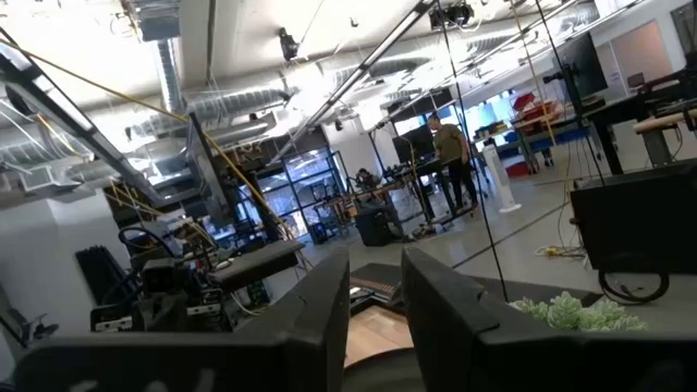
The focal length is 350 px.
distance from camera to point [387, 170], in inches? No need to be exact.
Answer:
208 inches
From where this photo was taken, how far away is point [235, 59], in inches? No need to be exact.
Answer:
159 inches
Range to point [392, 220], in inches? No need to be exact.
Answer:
208 inches
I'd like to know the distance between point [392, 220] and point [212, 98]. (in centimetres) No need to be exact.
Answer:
296 centimetres
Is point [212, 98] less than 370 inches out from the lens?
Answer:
yep
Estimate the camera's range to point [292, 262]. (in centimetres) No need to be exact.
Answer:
122 centimetres
